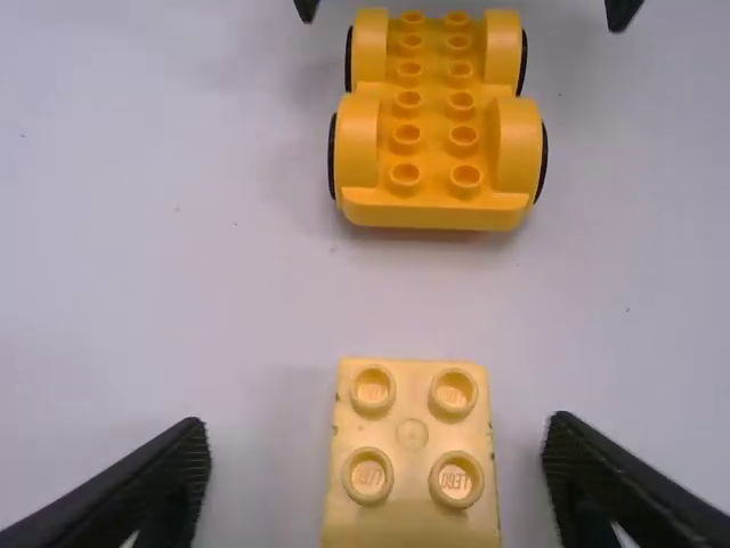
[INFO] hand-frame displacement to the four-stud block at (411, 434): right by 0.3 inches, up by 0.4 inches, back by 0.3 inches
